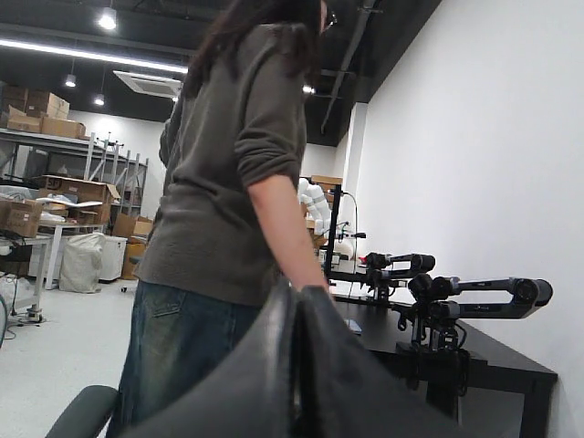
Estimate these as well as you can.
The spot at (436, 358) and the spot at (208, 211): which of them is farther from the lens?
spot at (436, 358)
How much is the distance from the spot at (457, 99) to the spot at (328, 119)? Answer in feet. Round it. Leave out the unit.
17
hey which is further back, the spot at (457, 99) or the spot at (328, 119)
spot at (328, 119)
how far away is the spot at (139, 152) from the camera in this shot
Answer in feet. Round it. Leave out the unit.
23
For this image, is the spot at (561, 107) less than 10 feet away from the camera?
yes
